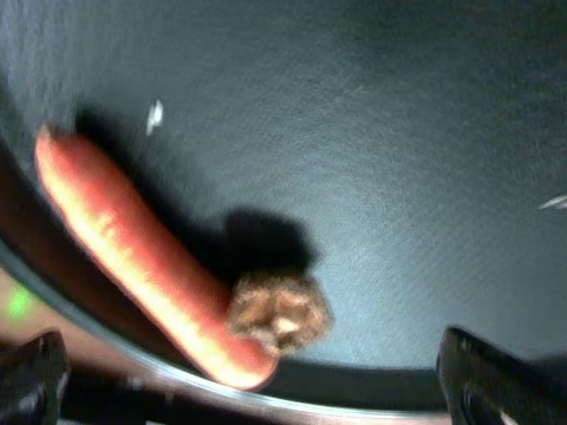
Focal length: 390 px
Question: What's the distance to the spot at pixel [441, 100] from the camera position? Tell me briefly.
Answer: Approximately 11.5 cm.

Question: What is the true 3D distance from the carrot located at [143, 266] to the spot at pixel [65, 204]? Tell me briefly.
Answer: That's roughly 3.1 cm.

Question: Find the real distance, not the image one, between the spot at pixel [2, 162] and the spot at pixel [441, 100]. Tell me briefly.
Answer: My estimate is 13.7 cm.

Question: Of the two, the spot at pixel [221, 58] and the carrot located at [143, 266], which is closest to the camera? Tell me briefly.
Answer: Going with the spot at pixel [221, 58].

